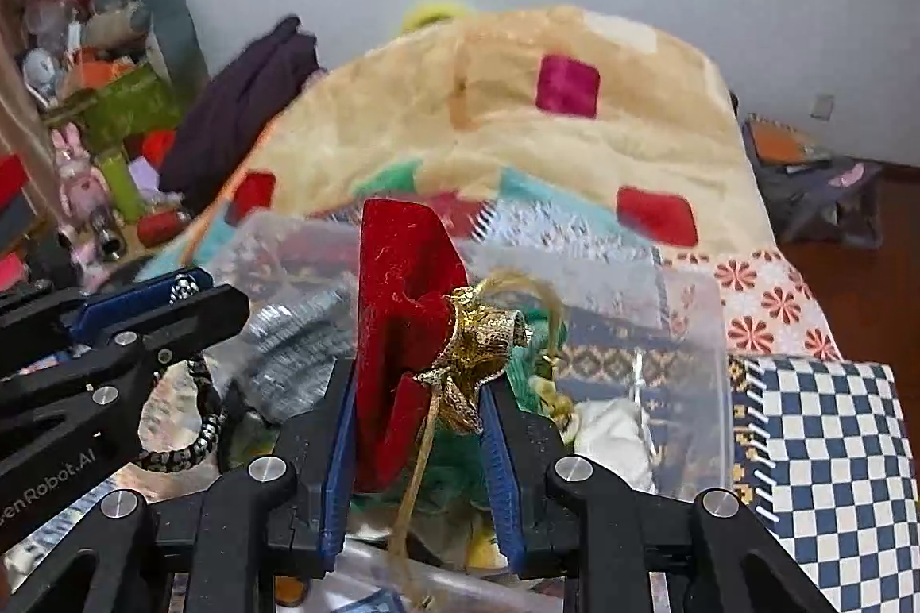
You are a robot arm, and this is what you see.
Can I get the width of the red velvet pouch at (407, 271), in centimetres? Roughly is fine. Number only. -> 2
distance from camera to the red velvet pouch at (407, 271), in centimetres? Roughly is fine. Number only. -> 11
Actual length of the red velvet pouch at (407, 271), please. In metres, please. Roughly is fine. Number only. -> 0.06
